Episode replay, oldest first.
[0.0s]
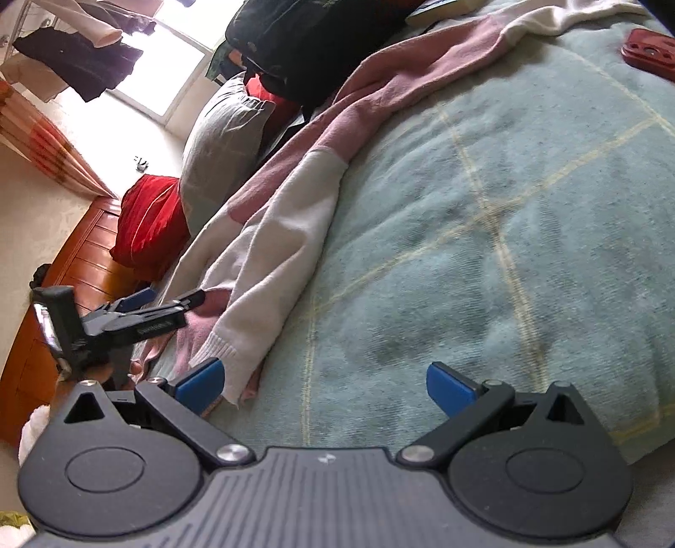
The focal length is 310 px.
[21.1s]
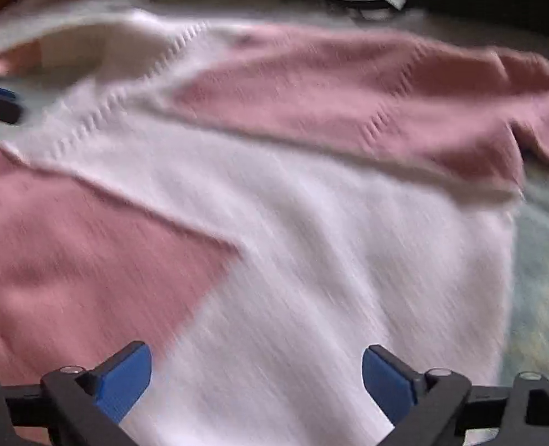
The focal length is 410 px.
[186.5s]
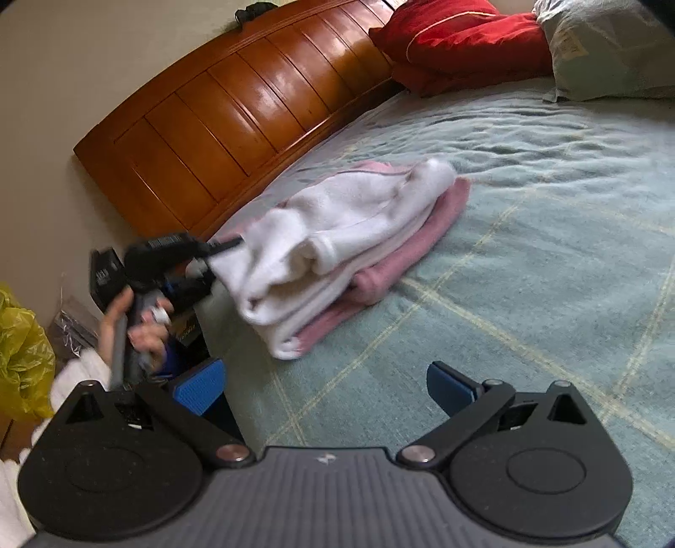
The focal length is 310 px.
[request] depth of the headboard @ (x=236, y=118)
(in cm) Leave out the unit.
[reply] 85.9
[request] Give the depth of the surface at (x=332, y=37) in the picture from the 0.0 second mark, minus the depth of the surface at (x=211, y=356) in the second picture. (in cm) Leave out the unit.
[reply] 28.4
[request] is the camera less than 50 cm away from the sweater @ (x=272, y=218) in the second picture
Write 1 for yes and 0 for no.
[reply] 1
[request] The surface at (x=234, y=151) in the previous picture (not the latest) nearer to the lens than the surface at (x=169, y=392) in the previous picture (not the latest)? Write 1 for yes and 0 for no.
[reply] 0
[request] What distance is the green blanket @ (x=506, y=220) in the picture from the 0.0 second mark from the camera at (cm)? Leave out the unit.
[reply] 16.6
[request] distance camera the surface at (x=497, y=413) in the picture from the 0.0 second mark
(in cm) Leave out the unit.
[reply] 7.1
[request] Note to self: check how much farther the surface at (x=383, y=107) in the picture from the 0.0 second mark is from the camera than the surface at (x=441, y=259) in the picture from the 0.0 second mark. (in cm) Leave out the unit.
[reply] 11.6
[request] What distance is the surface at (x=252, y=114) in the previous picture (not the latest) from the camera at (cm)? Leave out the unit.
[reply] 31.5
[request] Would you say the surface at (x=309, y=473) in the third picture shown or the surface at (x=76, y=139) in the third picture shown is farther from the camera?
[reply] surface at (x=76, y=139) in the third picture shown
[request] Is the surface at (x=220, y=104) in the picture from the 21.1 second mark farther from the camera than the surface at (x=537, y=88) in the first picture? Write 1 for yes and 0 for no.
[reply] 1
